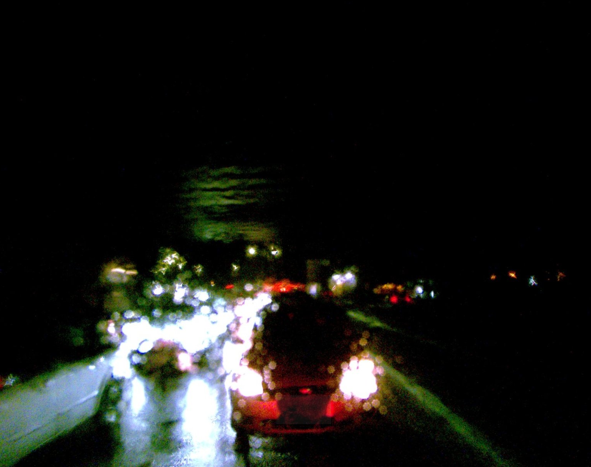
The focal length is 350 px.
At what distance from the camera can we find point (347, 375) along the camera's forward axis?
3.58 metres

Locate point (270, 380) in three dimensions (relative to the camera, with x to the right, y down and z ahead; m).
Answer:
(-0.26, 1.52, 3.47)

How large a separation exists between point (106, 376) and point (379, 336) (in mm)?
9039

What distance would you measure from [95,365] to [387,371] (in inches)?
192

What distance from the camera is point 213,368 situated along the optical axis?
7.87 meters

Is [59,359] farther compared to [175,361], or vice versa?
[175,361]

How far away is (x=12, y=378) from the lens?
2828 mm

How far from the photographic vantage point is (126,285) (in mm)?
24175

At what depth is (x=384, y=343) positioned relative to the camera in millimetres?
9592

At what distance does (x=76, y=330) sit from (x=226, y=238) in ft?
59.6

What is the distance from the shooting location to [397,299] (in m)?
29.9

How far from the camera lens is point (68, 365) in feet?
12.2

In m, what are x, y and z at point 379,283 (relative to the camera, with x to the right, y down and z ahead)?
(17.57, 10.04, 71.18)

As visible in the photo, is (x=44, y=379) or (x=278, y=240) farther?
(x=278, y=240)

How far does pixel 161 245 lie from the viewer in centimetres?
2422

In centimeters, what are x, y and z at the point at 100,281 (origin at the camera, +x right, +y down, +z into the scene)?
(-1163, 288, 2122)

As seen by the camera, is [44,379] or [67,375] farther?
[67,375]

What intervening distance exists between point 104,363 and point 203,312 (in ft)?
18.2

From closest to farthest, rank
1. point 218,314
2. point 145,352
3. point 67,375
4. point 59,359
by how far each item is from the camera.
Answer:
point 67,375, point 59,359, point 145,352, point 218,314

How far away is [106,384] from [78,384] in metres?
0.56

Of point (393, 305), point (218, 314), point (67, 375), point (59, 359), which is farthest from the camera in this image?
point (393, 305)

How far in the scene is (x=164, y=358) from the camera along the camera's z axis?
7.87 meters

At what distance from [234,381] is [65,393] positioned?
1674 millimetres
